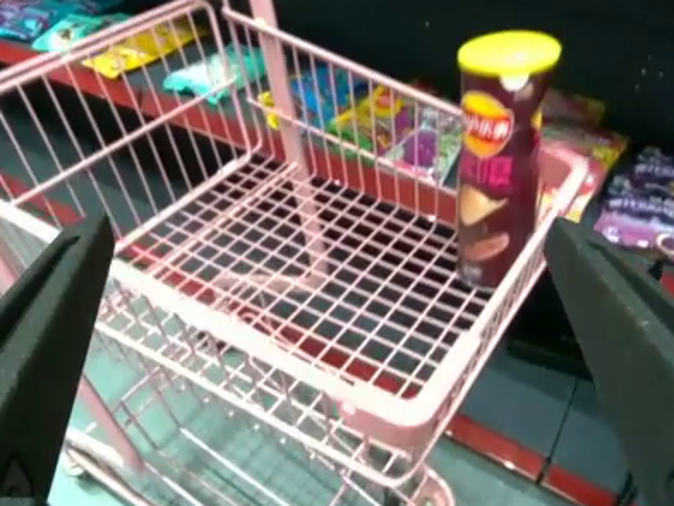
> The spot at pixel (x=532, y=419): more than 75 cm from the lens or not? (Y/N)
Y.
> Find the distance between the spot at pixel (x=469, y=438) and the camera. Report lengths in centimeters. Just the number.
95.6
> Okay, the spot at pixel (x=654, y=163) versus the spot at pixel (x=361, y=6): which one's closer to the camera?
spot at pixel (x=654, y=163)
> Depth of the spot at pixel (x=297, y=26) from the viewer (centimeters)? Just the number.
105.6
